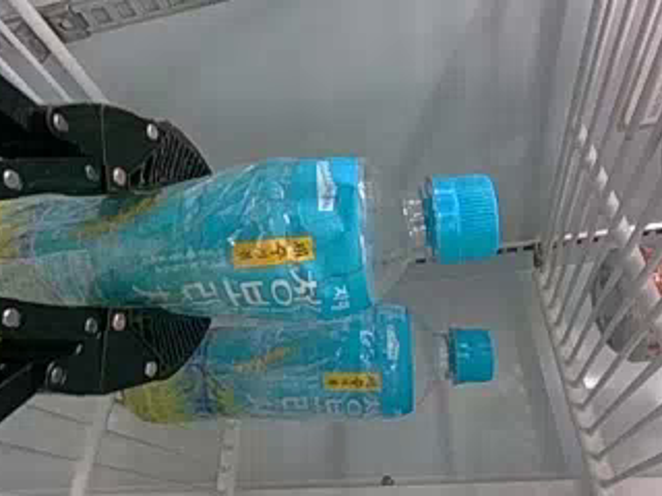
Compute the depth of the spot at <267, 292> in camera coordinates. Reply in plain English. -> The spot at <267, 292> sits 123 mm from the camera.
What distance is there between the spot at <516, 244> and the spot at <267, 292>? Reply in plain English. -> From the spot at <516, 244> to the spot at <267, 292> it is 333 mm.
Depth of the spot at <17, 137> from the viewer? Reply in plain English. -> Judging by eye, the spot at <17, 137> is 113 mm from the camera.
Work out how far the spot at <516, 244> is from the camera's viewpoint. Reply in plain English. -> From the lens, the spot at <516, 244> is about 400 mm away.
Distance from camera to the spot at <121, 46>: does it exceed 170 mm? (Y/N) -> Y.
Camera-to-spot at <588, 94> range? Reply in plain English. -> The spot at <588, 94> has a depth from the camera of 238 mm.
